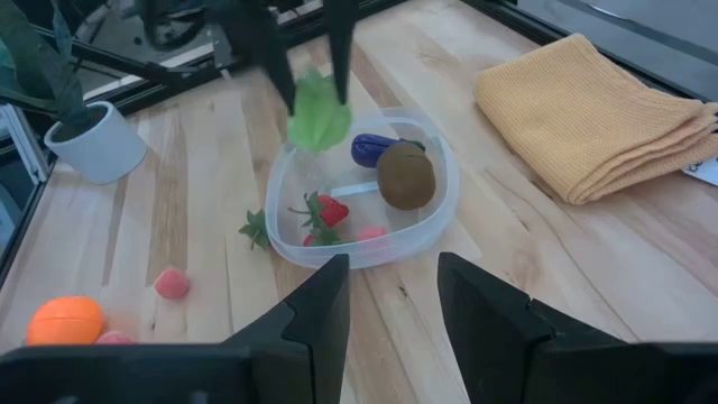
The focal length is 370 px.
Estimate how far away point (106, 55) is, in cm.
56.5
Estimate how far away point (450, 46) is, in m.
0.526
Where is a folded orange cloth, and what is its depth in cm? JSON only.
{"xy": [595, 112], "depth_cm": 33.5}
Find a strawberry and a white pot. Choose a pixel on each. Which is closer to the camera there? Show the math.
Strawberry: pixel (256, 228), depth ≈ 35.0 cm
White pot: pixel (95, 140), depth ≈ 47.2 cm
Compare the depths: 35.0 < 47.2
Closer: strawberry
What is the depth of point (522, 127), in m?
0.355
